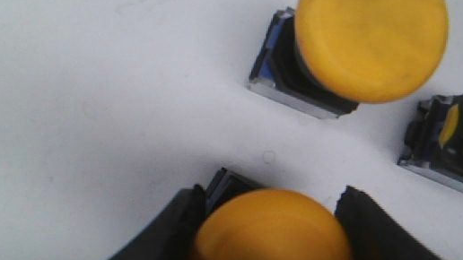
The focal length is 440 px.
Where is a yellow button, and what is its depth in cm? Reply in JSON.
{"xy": [371, 16], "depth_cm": 10.4}
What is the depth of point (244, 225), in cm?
9.6
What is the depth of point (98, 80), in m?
0.16
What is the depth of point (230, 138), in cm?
17.1
